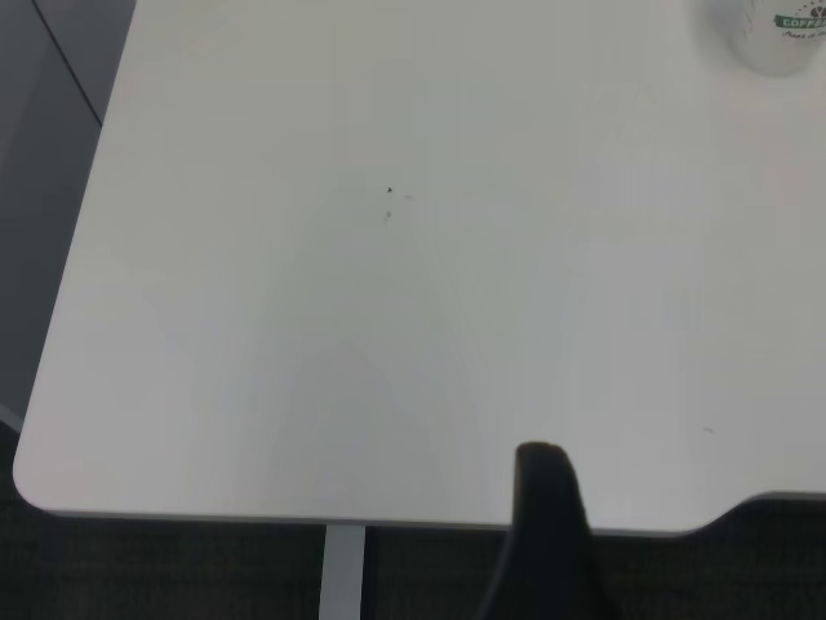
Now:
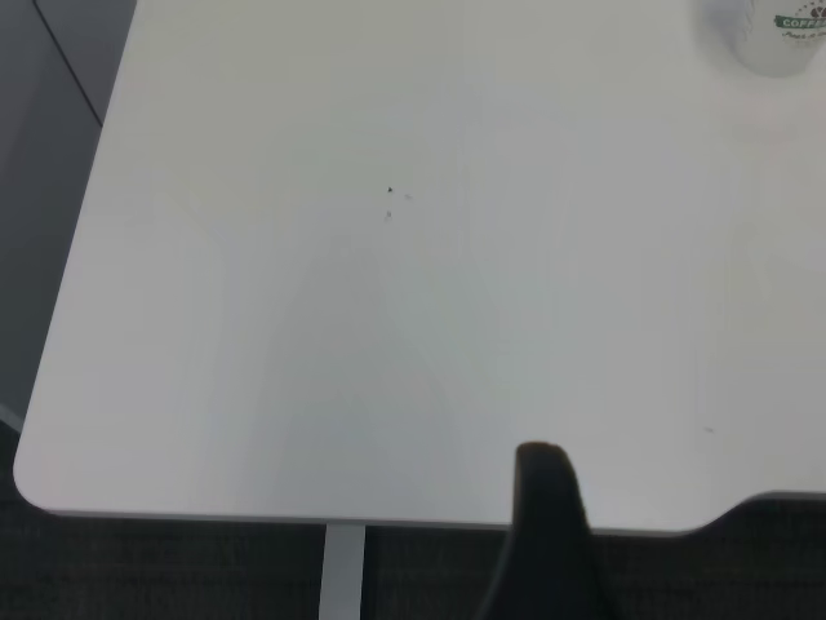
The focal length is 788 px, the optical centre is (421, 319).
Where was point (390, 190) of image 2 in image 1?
[389, 190]
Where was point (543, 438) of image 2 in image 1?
[544, 438]
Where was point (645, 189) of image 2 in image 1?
[645, 188]
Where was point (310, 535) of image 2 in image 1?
[309, 536]
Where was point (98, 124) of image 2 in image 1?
[98, 124]
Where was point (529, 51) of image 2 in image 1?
[529, 50]
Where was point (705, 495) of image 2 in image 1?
[705, 495]
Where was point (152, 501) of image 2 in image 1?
[151, 501]
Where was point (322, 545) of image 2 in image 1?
[321, 546]
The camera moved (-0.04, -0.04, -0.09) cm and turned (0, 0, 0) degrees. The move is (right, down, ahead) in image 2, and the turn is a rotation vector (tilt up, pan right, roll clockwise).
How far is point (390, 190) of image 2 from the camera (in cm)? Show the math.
Match in image 1: (389, 190)
Lens distortion: small
Corrected for the turn = (389, 190) rotated by (0, 0, 0) degrees = (389, 190)
Disparity in x = 389 − 390 = -1 px, too small to triangulate
Depth by eye ≈ 56.8 cm
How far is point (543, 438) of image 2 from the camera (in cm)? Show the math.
Match in image 1: (544, 438)
Lens distortion: small
Corrected for the turn = (544, 438) rotated by (0, 0, 0) degrees = (544, 438)
Disparity in x = 544 − 543 = 1 px, too small to triangulate
Depth by eye ≈ 48.0 cm
